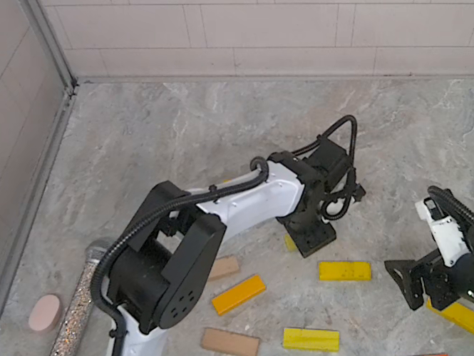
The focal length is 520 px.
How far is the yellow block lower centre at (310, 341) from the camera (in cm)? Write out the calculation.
Actual size ≈ 9.5 cm
Edge pixels: (281, 341), (340, 341)
Size in the image = 340 - 281 = 59 px
Depth = focal length · actual size / size in the image = 520 · 9.5 / 59 = 83.7 cm
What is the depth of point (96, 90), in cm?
121.1
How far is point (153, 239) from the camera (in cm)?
57.2
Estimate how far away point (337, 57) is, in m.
1.221
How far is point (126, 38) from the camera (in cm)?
114.9
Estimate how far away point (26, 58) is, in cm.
108.2
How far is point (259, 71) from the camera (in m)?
1.252
